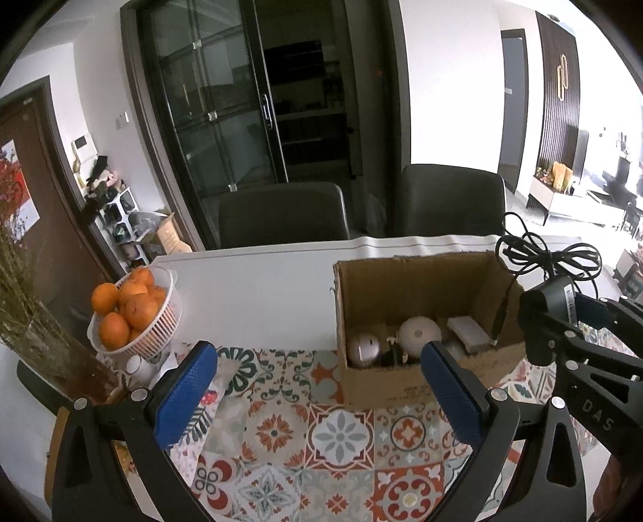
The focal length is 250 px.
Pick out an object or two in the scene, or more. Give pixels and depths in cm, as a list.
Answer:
- patterned cloth (277, 434): 29.3 cm
- pale flat block (466, 331): 32.3 cm
- cardboard box (402, 386): 23.1 cm

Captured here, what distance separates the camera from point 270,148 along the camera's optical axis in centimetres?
129.7

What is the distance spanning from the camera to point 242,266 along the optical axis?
581 mm

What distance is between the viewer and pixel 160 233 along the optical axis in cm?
142.6

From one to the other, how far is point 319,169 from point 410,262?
2941 mm

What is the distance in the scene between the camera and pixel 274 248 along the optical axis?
2.021 ft

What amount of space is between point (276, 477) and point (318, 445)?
7.7 cm

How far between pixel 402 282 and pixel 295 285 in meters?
0.25

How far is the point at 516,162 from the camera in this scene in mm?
2123

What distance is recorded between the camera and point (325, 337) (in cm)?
40.9

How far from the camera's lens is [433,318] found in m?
0.38

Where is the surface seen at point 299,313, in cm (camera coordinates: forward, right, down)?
(45.5, -3.7, 7.5)

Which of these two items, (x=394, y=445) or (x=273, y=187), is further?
(x=273, y=187)

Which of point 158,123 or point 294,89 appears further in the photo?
point 294,89

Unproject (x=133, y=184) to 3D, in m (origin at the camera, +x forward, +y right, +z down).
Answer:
(1.336, -1.344, -0.641)

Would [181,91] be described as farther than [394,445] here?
Yes

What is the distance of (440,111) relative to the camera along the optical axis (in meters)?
0.99

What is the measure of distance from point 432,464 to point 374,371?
0.20 meters
